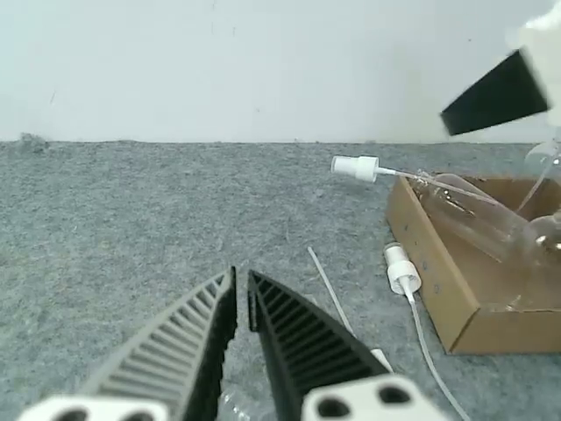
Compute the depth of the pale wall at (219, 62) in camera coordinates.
About 44.1 centimeters from the camera.
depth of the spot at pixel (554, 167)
34.6 centimeters from the camera.
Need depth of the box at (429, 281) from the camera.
30.0 centimeters.
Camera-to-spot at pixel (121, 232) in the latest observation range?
Depth: 35.8 centimeters.
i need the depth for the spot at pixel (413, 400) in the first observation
About 7.2 centimeters.
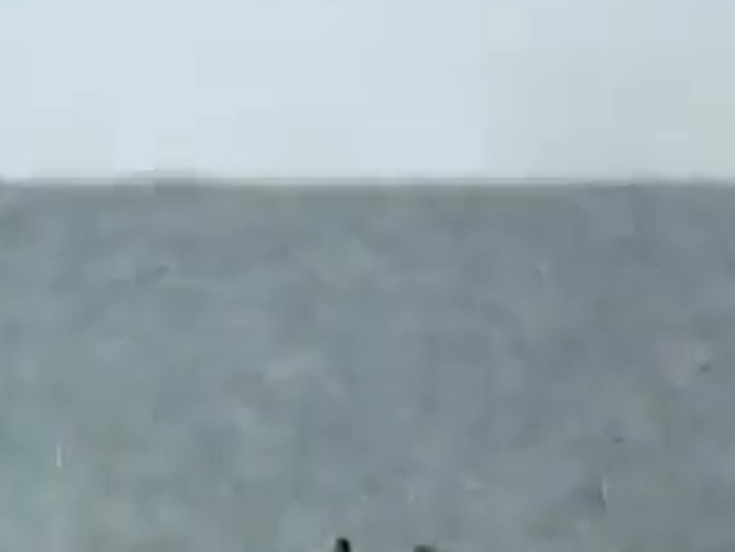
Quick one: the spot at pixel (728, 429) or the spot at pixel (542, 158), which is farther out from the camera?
Farther: the spot at pixel (542, 158)
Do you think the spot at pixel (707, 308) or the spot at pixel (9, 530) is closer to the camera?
The spot at pixel (9, 530) is nearer.
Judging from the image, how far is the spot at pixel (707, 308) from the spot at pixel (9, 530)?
Approximately 27.9 centimeters.
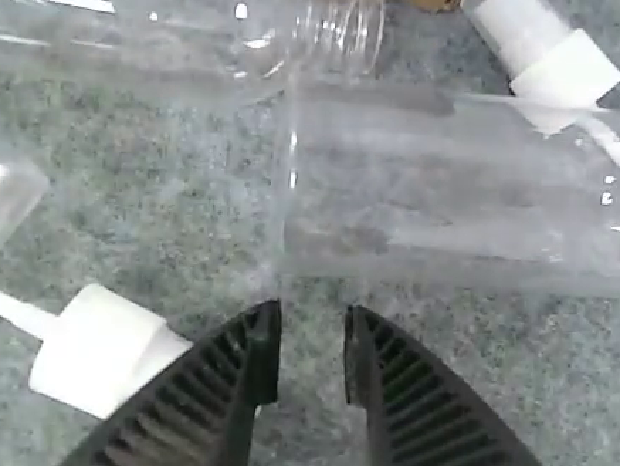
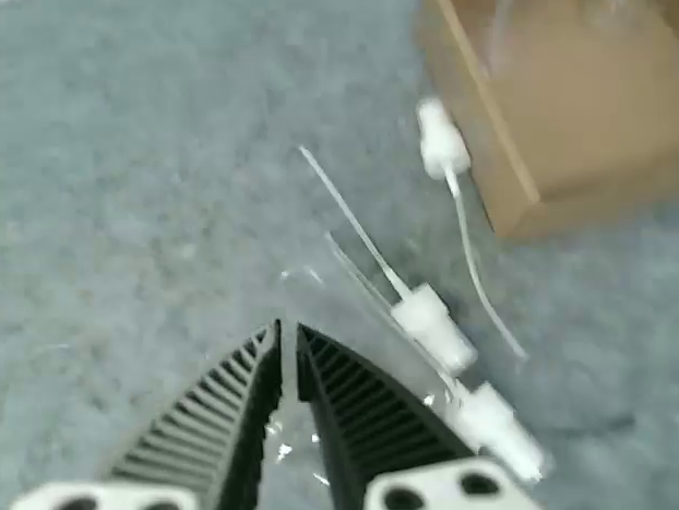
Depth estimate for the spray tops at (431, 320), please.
The depth is 23.3 centimeters.
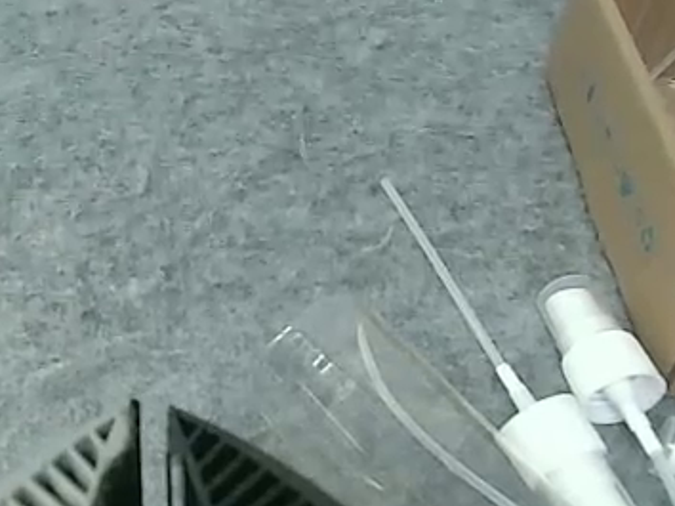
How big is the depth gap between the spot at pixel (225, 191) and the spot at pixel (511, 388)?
The spot at pixel (225, 191) is 3.6 centimeters farther back.
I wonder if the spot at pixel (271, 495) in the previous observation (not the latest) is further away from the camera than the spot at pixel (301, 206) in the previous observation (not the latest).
no
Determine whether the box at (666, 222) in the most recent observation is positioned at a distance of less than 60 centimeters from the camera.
yes
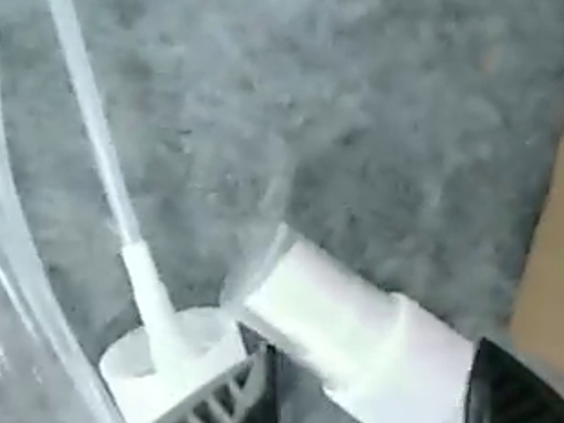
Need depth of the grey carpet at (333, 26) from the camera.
Around 14.4 centimeters.
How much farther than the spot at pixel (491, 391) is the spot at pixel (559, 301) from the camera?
by 2.2 centimeters
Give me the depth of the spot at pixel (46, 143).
I'd estimate 14.3 centimeters.
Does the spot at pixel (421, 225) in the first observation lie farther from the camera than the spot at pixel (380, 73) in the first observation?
no
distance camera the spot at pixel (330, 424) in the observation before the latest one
It's roughly 22.7 centimeters from the lens.
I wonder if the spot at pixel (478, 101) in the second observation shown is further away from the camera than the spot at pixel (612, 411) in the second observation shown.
yes
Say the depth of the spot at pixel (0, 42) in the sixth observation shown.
About 14.1 centimeters from the camera.
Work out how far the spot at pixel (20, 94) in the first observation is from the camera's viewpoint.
It's roughly 43.8 centimeters from the lens.
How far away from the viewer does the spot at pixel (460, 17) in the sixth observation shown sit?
Roughly 14.5 centimeters.
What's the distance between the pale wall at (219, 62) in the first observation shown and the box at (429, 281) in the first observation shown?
Just about 31.7 centimeters.
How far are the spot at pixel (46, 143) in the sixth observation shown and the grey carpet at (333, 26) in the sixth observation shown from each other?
Just about 5.2 centimeters.
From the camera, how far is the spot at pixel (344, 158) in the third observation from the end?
Depth: 28.4 centimeters.
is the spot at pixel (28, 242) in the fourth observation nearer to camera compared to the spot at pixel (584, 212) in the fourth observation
no
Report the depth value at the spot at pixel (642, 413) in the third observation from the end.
Its depth is about 22.9 centimeters.
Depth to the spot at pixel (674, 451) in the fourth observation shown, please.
I'd estimate 22.3 centimeters.
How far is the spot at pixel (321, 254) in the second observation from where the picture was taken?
49.5 centimeters from the camera.
